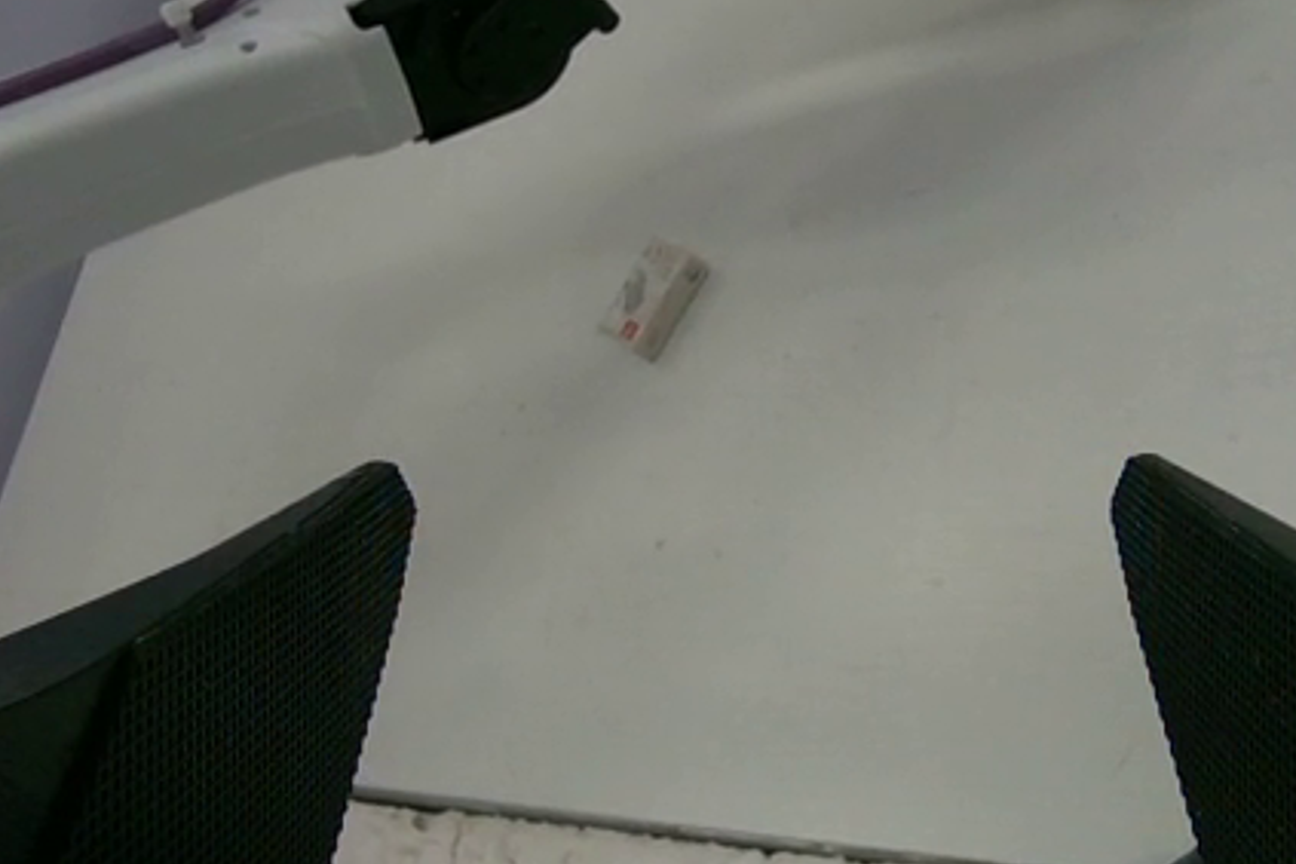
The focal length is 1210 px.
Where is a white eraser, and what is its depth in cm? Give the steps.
Pixel: (663, 286)
Opposite edges: (629, 341), (685, 249)
Apparent span = √((685 - 629)² + (341 - 249)²) = 108 px
True span ≈ 5.1 cm
Distance from the camera = focal length × true span / apparent span = 1210 × 5.1 / 108 = 57.1 cm
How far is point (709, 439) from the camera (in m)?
0.548
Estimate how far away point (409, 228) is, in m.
0.725
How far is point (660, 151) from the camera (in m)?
0.639
